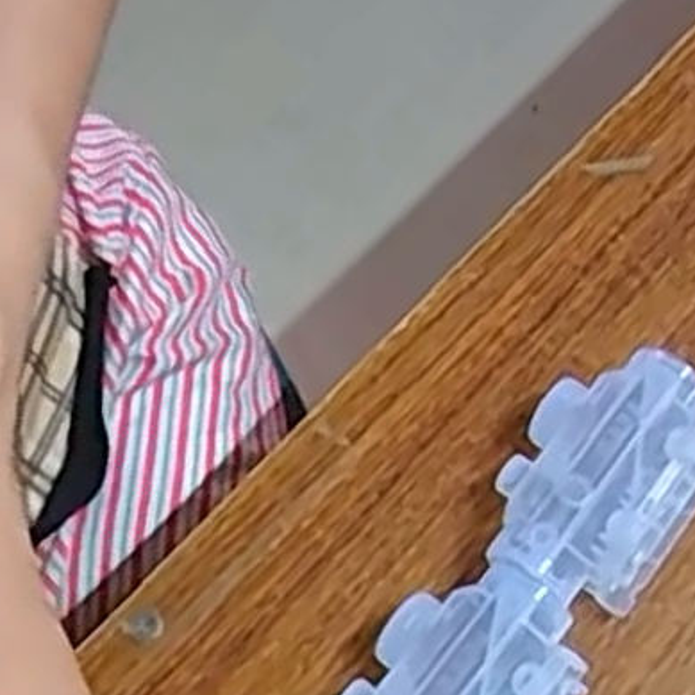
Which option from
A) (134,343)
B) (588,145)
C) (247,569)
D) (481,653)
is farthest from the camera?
(134,343)

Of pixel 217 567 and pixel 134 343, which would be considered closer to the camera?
pixel 217 567

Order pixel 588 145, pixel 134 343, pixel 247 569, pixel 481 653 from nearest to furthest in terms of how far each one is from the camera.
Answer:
pixel 481 653 → pixel 247 569 → pixel 588 145 → pixel 134 343

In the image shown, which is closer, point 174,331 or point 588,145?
point 588,145

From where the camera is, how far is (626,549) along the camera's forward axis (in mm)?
321

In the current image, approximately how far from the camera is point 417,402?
36.8 centimetres

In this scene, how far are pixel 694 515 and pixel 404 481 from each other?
0.255ft

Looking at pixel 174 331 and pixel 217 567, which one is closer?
pixel 217 567

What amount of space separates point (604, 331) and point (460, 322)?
41 millimetres

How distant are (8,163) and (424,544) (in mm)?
147

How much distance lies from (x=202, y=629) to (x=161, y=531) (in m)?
0.124

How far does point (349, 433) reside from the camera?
0.367m

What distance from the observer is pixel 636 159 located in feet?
1.287

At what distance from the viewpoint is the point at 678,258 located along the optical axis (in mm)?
378

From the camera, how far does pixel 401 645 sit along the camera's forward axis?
326 millimetres

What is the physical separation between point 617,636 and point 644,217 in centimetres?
12.4

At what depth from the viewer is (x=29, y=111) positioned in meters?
0.288

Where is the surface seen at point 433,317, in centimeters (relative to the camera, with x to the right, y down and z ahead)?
(2.5, -0.9, 37.9)

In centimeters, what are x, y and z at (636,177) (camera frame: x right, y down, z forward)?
(8.7, -5.1, 39.1)

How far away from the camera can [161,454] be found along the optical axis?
0.477m

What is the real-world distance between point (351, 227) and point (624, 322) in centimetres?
106.9

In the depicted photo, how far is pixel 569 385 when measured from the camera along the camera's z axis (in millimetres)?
347

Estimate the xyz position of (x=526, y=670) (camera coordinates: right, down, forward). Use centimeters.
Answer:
(4.2, 7.5, 30.8)
